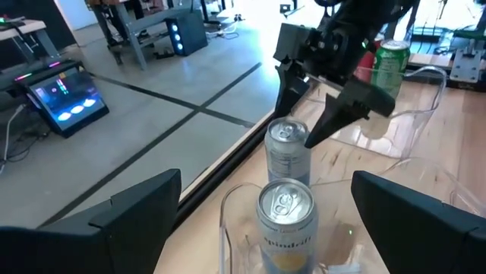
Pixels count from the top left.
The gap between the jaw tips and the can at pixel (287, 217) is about 135 mm.
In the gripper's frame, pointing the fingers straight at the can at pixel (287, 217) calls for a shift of 29 mm to the right and 92 mm down.
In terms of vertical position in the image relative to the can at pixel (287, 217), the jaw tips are further up.
